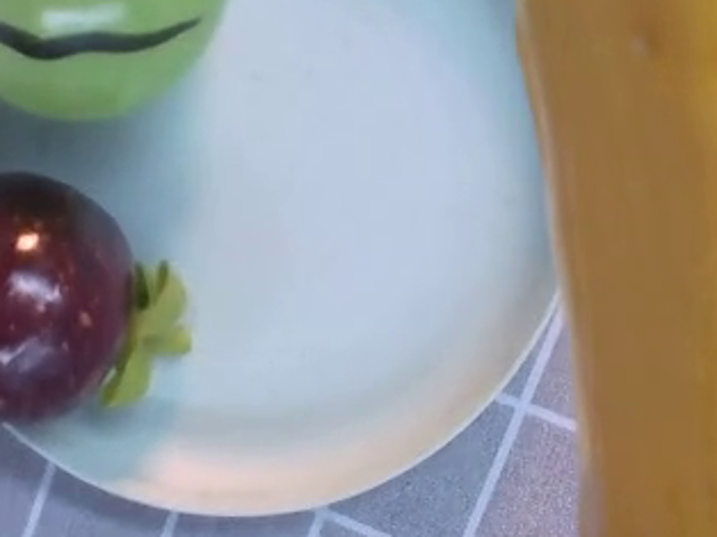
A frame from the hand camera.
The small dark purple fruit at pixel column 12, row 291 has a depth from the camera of 32 cm.
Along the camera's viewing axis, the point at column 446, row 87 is 36 cm out.
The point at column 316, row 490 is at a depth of 36 cm.
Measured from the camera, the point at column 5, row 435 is 39 cm away.
